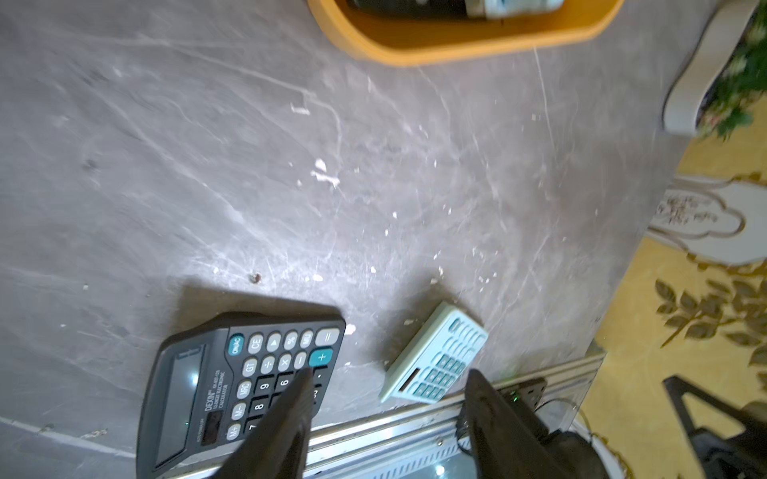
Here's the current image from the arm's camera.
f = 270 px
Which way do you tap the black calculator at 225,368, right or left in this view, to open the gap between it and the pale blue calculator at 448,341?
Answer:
left
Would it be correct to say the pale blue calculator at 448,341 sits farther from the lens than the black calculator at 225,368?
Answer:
yes
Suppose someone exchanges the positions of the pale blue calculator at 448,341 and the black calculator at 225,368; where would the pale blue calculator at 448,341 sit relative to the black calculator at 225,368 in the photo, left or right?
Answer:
left
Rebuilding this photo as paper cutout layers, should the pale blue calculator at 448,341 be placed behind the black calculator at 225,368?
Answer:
yes
